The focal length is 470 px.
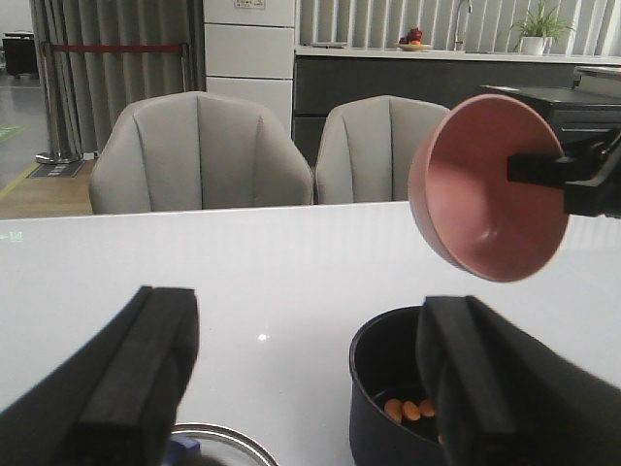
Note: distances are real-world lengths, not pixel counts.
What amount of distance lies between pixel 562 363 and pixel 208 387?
16.78 inches

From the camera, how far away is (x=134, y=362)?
0.083m

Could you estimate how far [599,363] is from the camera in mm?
508

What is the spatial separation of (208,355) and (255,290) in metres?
0.139

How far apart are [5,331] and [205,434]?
0.945ft

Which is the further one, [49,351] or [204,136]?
[204,136]

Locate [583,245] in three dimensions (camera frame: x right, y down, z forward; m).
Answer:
(0.459, 0.057, 0.808)

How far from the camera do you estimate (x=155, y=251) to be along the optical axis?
2.364 ft

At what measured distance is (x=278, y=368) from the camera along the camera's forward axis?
0.484m

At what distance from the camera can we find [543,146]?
1.190 ft

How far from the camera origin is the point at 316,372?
48.1 centimetres

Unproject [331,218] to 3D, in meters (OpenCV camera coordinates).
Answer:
(0.037, 0.014, 0.874)

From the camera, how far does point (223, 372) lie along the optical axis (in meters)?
0.477

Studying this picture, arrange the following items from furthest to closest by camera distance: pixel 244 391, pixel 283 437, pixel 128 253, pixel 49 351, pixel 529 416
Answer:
pixel 128 253, pixel 49 351, pixel 244 391, pixel 283 437, pixel 529 416

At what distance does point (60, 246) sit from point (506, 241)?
0.635 metres

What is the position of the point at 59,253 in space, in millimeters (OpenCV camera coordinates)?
(-367, 62, 700)

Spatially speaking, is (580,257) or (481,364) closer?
(481,364)

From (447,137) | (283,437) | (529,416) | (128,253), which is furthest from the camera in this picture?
(128,253)

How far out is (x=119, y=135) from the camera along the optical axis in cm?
104.7

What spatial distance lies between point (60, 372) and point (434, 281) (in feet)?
2.078

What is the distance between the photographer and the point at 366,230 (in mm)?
828

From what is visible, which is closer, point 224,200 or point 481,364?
point 481,364
